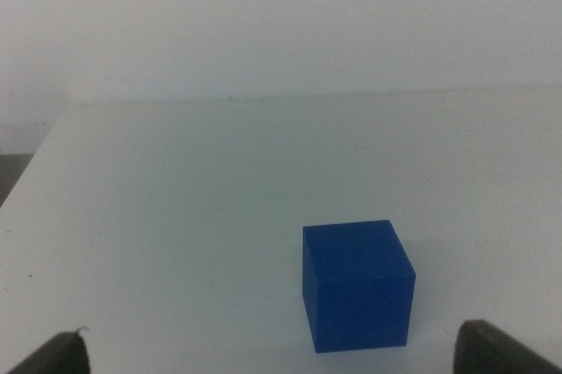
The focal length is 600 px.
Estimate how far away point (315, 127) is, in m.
0.552
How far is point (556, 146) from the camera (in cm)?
50.0
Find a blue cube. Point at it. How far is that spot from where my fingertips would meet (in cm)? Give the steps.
Where the fingertips would meet: pixel (271, 372), depth: about 11.9 cm
Blue cube: pixel (359, 275), depth: about 29.3 cm
Ahead = object depth - fingertip depth = 29.3 - 11.9 = 17.4 cm
Right of the fingertips: about 4.9 cm
Down from the fingertips: about -0.2 cm
Straight-line distance = sqrt(ahead^2 + right^2 + down^2) = sqrt(17.4^2 + 4.9^2 + (-0.2)^2) = 18.1 cm
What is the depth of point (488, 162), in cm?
48.4
